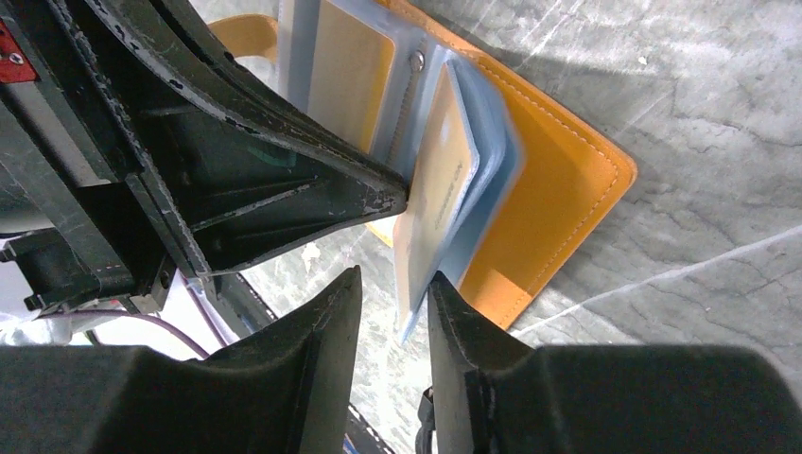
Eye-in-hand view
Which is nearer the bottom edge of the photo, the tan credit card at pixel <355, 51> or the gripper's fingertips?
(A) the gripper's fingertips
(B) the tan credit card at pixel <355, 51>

(A)

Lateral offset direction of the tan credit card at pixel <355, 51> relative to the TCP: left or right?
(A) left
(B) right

(A)

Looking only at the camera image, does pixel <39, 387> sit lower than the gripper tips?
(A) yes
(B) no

(A)

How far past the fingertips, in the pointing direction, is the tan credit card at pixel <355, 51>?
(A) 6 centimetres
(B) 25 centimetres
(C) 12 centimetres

(A)

